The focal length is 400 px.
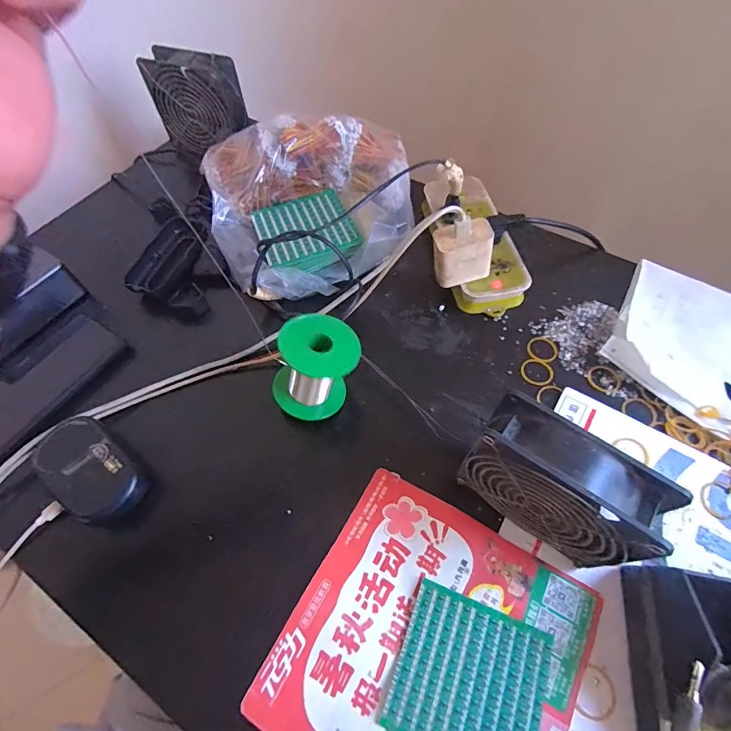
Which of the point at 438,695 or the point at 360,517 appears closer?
the point at 438,695

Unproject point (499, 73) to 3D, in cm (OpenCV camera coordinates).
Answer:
(28.9, -63.3, 86.9)

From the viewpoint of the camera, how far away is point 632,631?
29.4 centimetres

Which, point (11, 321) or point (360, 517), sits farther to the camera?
point (11, 321)

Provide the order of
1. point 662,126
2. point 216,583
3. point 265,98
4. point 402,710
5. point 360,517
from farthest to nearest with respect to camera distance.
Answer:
point 662,126
point 265,98
point 216,583
point 360,517
point 402,710

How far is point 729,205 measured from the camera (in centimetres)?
74.4

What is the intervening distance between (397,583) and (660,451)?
0.262m

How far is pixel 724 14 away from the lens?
0.700 meters

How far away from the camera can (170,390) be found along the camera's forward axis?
15.73 inches

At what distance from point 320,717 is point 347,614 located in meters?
0.063

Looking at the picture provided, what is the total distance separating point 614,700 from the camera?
280 mm

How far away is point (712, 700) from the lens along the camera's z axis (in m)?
0.233

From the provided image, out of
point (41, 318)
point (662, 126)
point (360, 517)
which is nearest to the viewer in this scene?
point (360, 517)

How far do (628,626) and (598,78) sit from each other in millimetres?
990

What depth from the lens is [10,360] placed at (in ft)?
1.341

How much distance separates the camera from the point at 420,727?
0.884 ft

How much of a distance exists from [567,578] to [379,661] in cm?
15.7

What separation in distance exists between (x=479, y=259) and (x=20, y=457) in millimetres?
457

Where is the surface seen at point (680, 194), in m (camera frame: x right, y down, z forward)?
(0.630, -0.342, 0.803)

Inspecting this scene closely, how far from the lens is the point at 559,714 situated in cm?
27.5

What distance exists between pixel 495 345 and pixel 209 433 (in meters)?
0.300

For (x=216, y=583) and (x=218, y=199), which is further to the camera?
(x=218, y=199)

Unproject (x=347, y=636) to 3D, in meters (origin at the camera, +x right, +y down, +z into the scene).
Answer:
(-0.013, 0.200, 0.296)
